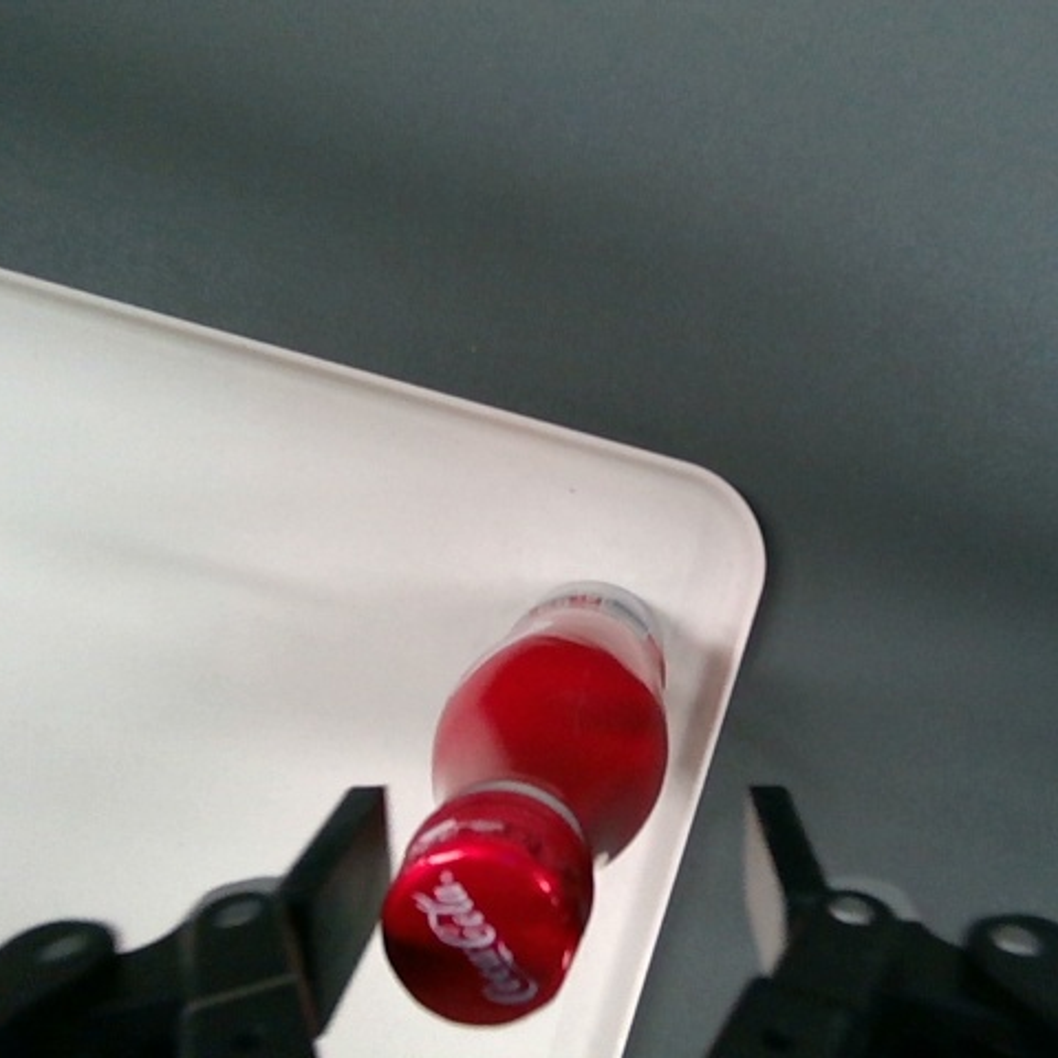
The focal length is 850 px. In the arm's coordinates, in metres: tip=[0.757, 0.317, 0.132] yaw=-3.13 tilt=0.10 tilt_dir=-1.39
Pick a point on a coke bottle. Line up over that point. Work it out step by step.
Coke bottle: pixel (552, 763)
Where the gripper would land: (556, 822)
Error right in the picture: about -0.002 m
Error up in the picture: about 0.006 m
Picture right, in the arm's axes = (cos(yaw), sin(yaw)) = (cos(-3.13), sin(-3.13)) = (-1.000, -0.012)
Picture up, in the arm's axes = (-sin(yaw), cos(yaw)) = (0.012, -1.000)
Move = error right * picture right + error up * picture up = -0.002 * (-1.000, -0.012) + 0.006 * (0.012, -1.000) = (0.002, -0.006) m
Goal = tip + move = (0.757, 0.317) + (0.002, -0.006) = (0.759, 0.311) m
Length of the move = sqrt(0.002^2 + (-0.006)^2) = 0.006 m
Already lined up (within 0.02 m)? 0.006 < 0.02, so yes
